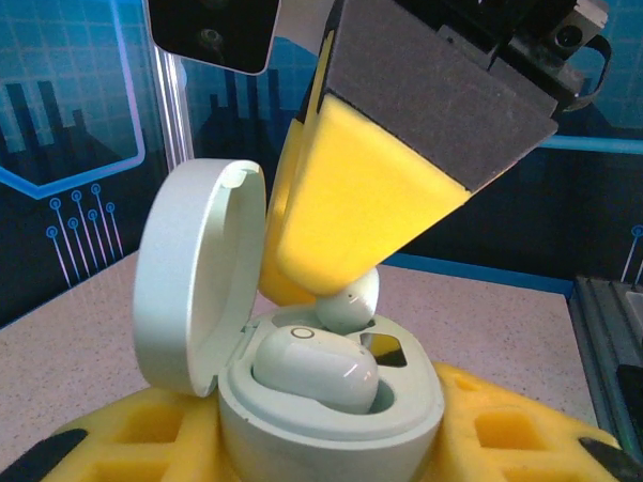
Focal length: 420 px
For this image, determine the depth of pixel (30,374). Tell me briefly. Roughly 0.471 metres.
In this picture, how far from the camera is pixel (389,198)? Tell me briefly. That's 0.082 metres.
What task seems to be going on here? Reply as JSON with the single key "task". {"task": "moving a wireless earbud into or out of its charging case"}
What's the 3D distance pixel (146,203) to the open pale-green charging case at (335,420)? Tell me briefly. Roughly 0.801 metres in a straight line.
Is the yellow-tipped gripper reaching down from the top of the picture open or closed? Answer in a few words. Nearly closed, pinching something
The open pale-green charging case at (335,420) or pixel (507,213): which one is farther away from the camera? Tell me briefly. Pixel (507,213) is deeper.
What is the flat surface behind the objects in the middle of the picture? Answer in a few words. A speckled, pinkish tabletop
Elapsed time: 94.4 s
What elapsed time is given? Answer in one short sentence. The elapsed time is 94.4 s.
